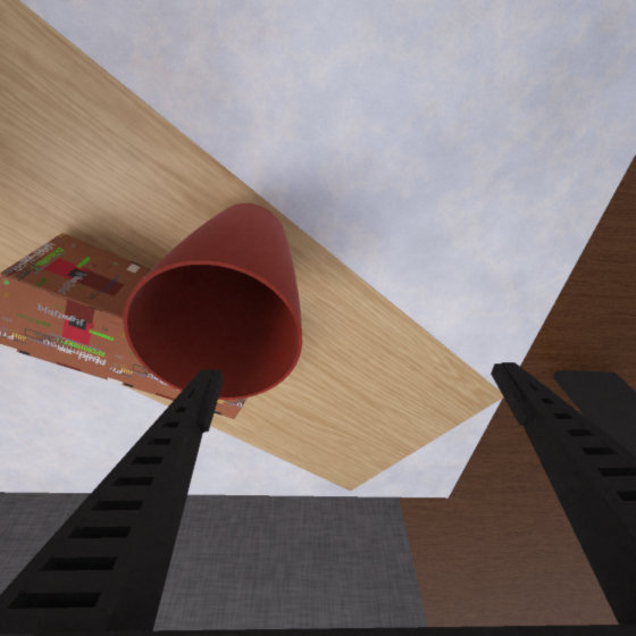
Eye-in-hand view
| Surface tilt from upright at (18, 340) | 90 deg |
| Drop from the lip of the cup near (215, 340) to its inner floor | 11 centimetres |
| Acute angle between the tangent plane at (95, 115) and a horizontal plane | 0 deg |
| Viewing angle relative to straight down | 35 deg |
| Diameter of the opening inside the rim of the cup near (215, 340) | 7 centimetres |
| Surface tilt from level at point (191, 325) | 84 deg |
